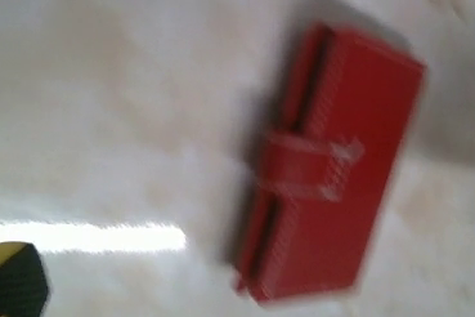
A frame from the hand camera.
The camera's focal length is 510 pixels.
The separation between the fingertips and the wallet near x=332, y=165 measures 0.10 metres.
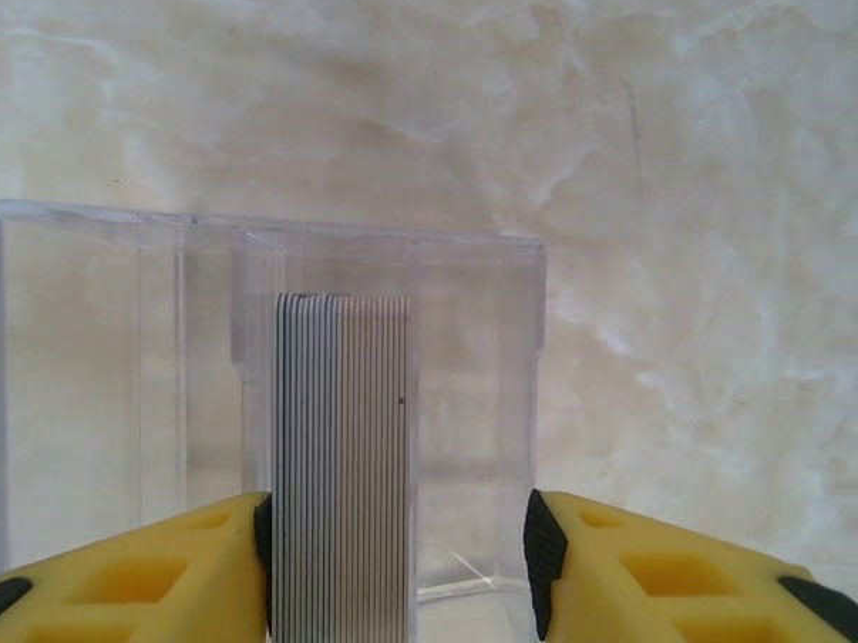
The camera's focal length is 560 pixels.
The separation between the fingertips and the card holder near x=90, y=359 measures 0.09 metres.
